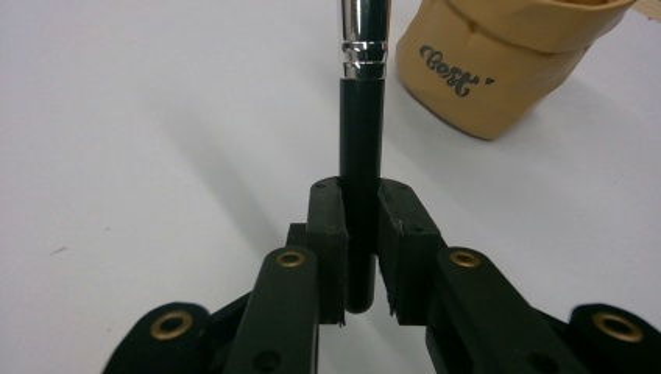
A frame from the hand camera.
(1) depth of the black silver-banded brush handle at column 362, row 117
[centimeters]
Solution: 7.6 cm.
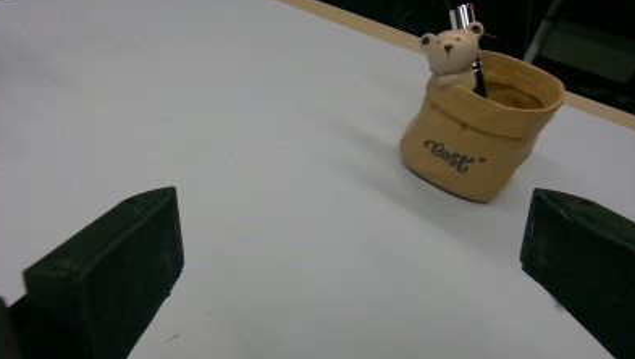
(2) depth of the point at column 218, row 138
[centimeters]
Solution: 27.7 cm.
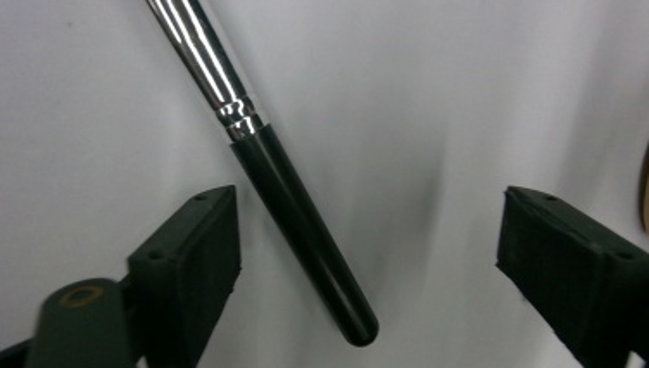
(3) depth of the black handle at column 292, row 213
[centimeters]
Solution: 10.0 cm.
